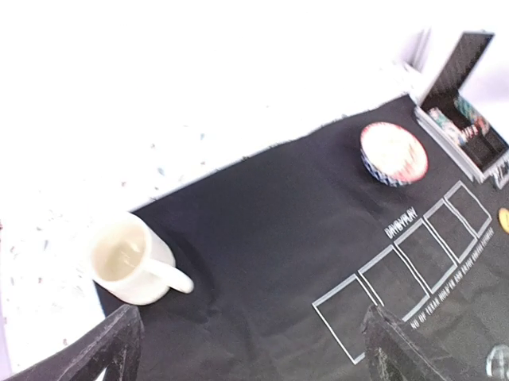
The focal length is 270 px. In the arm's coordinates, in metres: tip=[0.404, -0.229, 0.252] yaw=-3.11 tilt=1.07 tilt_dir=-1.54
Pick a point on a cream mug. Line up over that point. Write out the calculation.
Cream mug: at (145, 265)
Where the gripper would land: (254, 347)
Gap right in the picture ≈ -0.115 m
Gap up in the picture ≈ 0.076 m
Picture right, in the arm's axes = (cos(yaw), sin(yaw)) = (cos(-3.11), sin(-3.11)) = (-1.000, -0.032)
Picture up, in the arm's axes = (-sin(yaw), cos(yaw)) = (0.032, -1.000)
Move = gap right × picture right + gap up × picture up = -0.115 × (-1.000, -0.032) + 0.076 × (0.032, -1.000) = (0.117, -0.072) m
Goal = tip + move = (0.404, -0.229) + (0.117, -0.072) = (0.521, -0.301) m
Length of the move = √(0.117² + (-0.072)²) = 0.137 m
Lined up before moving (within 0.02 m)? 0.137 ≥ 0.02, so no
